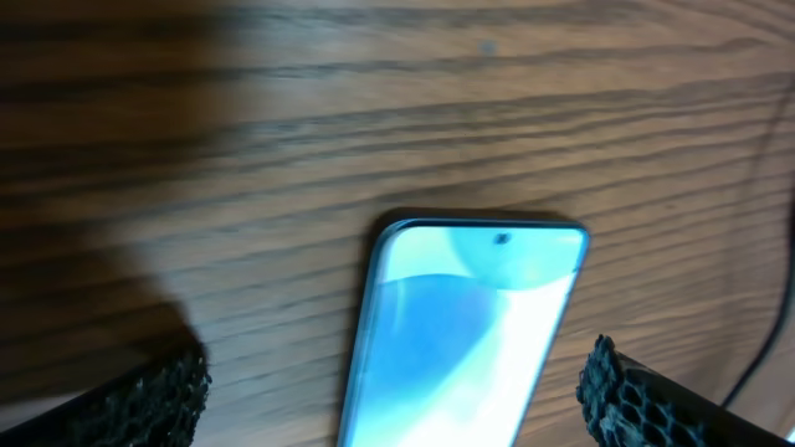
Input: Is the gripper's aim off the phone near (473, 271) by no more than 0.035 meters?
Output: Yes.
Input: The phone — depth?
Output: 0.115 meters.
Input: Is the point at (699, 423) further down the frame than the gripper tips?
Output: Yes.
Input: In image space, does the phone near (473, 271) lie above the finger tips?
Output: Yes.
